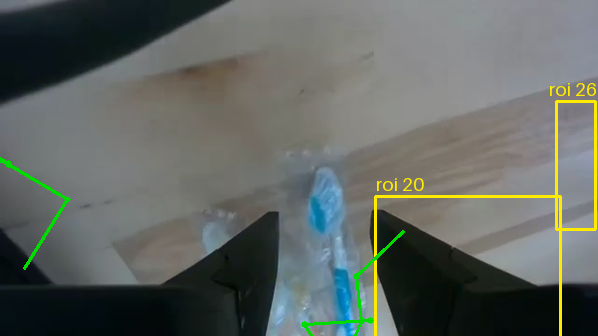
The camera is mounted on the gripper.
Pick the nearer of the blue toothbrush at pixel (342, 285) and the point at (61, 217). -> the point at (61, 217)
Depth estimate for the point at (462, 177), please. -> 160 millimeters
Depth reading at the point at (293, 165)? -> 131 millimeters
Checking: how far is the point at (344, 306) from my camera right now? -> 180 millimeters
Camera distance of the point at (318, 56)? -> 111 millimeters
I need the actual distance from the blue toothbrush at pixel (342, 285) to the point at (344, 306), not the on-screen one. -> 17 millimeters
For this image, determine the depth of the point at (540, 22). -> 126 millimeters
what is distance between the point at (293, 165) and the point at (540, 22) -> 120 millimeters
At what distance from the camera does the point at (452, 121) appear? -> 140 millimeters
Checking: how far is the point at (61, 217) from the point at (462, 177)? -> 185 millimeters
